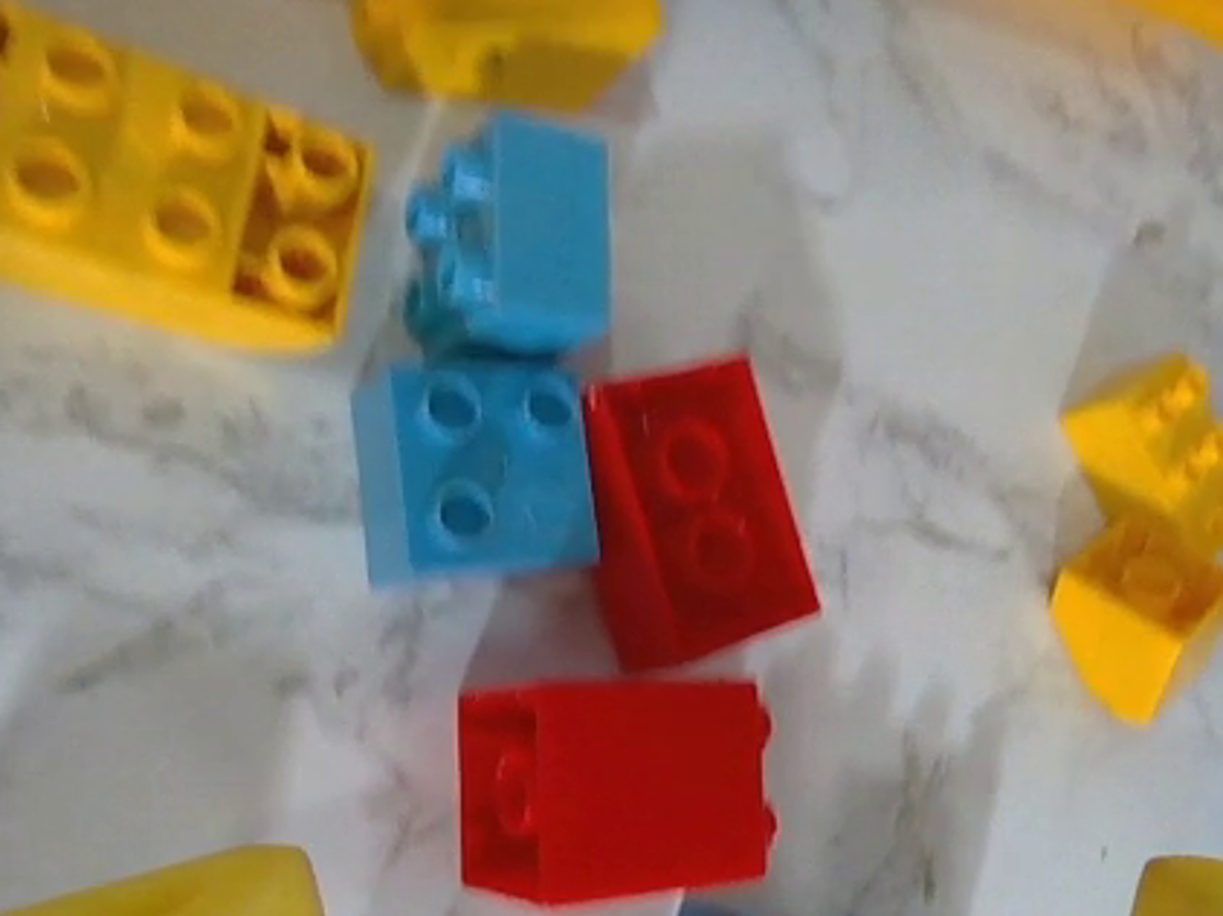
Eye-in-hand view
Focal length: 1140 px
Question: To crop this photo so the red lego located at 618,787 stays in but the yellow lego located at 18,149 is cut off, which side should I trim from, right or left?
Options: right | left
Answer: left

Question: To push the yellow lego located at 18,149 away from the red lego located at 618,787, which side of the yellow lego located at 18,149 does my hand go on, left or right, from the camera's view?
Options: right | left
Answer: right

